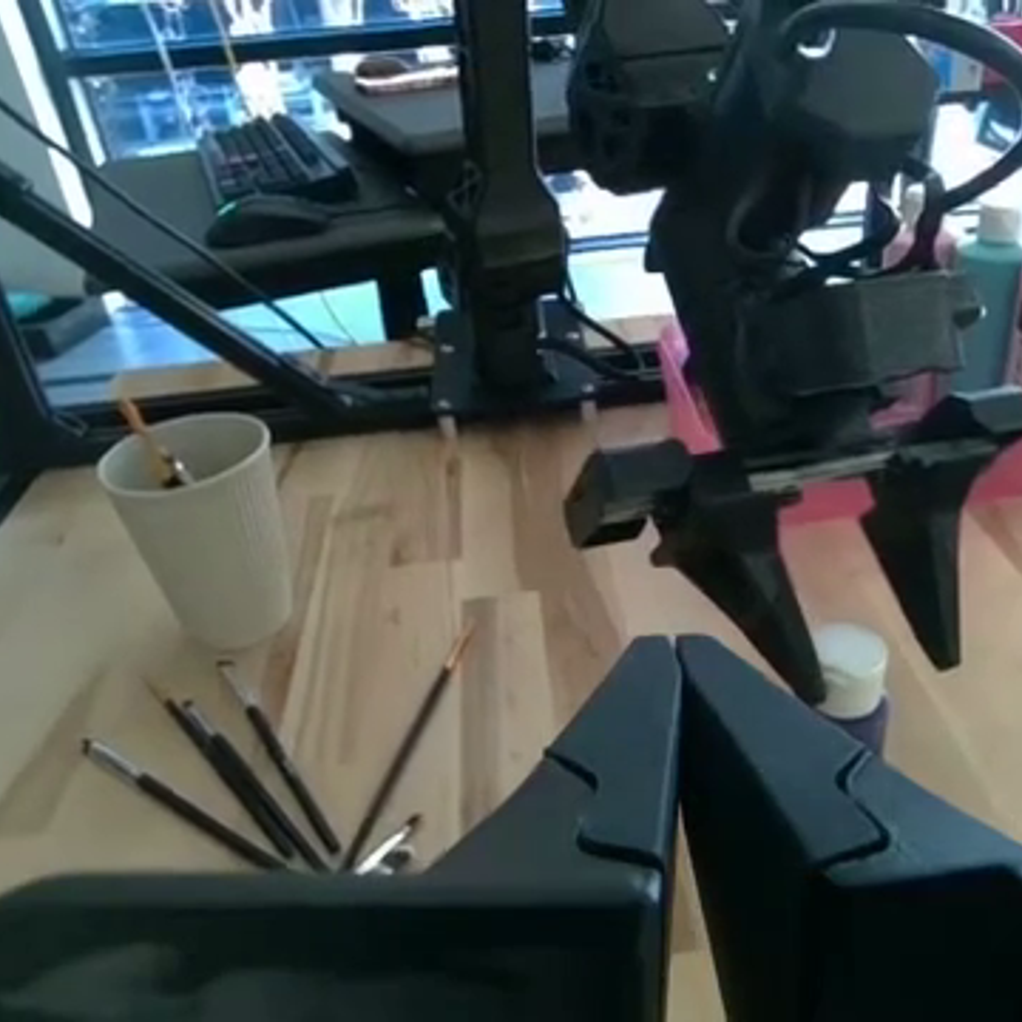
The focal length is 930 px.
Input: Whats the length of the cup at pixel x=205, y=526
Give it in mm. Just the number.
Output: 124
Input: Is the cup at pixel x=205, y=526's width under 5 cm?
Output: no
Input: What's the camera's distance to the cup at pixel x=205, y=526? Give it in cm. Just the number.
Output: 44.2
